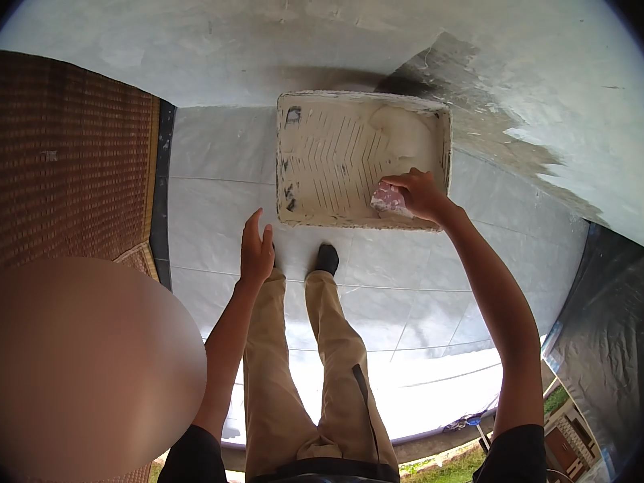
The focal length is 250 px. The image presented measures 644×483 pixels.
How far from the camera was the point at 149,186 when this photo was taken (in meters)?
0.856

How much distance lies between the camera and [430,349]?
4.278 ft

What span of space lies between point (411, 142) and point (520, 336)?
43.7cm

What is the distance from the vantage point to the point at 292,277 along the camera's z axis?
1.058 m

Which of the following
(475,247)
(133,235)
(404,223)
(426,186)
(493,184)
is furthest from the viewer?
(493,184)

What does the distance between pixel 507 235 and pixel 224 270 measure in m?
1.478

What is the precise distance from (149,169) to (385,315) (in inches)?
51.22

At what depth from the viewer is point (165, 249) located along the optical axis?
96.6 centimetres

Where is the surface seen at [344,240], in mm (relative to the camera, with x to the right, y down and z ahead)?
(92, -6, 1028)

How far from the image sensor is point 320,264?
1.036 metres

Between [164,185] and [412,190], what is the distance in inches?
39.05

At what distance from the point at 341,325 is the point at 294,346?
487mm

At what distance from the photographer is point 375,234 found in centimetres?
104.3

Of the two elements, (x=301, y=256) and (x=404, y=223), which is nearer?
(x=404, y=223)

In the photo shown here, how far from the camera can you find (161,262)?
102.3cm

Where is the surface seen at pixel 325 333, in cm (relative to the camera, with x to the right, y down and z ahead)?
(1.4, 30.8, 78.9)

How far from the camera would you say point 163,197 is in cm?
92.1

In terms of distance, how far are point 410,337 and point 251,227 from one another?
3.757ft

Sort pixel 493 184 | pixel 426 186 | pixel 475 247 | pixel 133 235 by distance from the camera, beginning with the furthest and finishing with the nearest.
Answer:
pixel 493 184
pixel 133 235
pixel 426 186
pixel 475 247

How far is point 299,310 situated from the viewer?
112.4 centimetres

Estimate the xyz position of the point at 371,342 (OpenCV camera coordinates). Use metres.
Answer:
(0.264, 0.530, 1.211)

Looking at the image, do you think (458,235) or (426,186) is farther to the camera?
(426,186)

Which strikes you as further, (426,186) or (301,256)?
(301,256)
